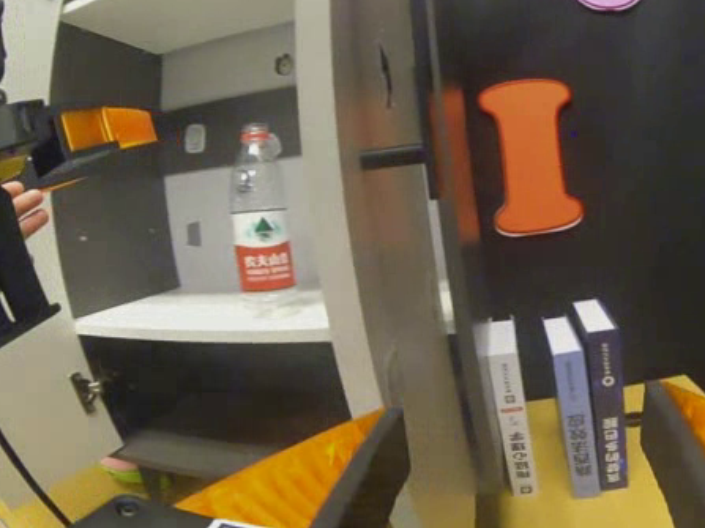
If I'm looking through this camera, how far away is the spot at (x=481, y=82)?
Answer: 79.3 cm
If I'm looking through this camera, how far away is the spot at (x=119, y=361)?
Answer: 67.5 cm
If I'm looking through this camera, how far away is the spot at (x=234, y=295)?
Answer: 76.9 cm
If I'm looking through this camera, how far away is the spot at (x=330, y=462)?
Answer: 12.7 cm
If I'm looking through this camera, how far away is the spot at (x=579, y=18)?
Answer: 72.5 cm
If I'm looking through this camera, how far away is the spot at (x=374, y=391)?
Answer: 20.3 cm
